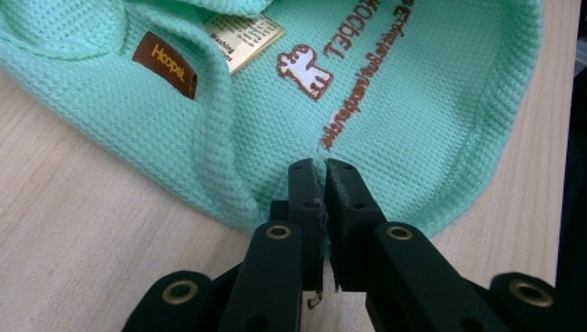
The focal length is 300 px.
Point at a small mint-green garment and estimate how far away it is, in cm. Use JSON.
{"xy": [388, 82], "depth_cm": 12.1}
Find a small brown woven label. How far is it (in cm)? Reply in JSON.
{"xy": [155, 56], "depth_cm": 9.9}
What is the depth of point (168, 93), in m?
0.096
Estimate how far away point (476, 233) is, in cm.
12.2
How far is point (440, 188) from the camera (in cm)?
10.7
